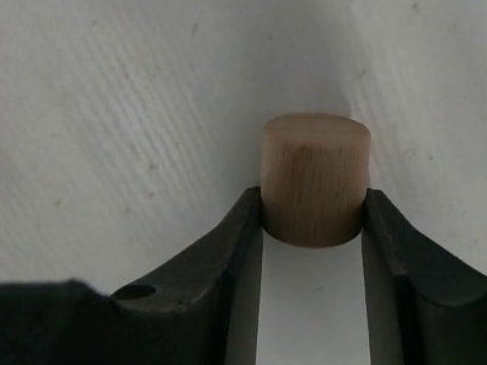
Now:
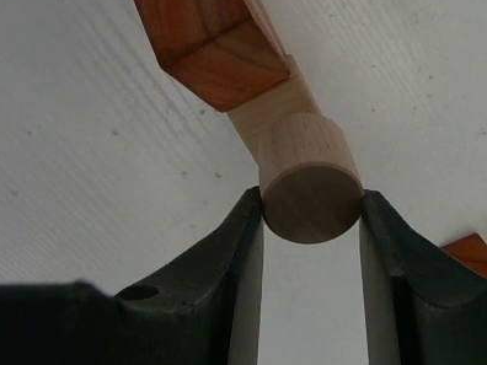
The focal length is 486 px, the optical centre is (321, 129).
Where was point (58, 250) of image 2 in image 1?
out of view
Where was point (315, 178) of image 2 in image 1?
moved
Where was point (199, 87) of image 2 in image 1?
moved
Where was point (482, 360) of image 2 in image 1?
on the gripper
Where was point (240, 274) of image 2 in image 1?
on the gripper
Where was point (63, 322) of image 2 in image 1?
on the gripper
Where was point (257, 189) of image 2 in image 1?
on the gripper
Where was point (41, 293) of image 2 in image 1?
on the gripper
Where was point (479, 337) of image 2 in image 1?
on the gripper
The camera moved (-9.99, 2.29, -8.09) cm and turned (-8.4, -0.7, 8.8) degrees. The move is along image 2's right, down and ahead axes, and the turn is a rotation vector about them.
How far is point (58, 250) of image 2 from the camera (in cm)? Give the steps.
Same point in image 1: out of view, so can't triangulate
Estimated depth ≈ 23.2 cm
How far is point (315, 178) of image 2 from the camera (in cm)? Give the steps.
Same point in image 1: it moved, so can't triangulate
Estimated depth ≈ 13.1 cm
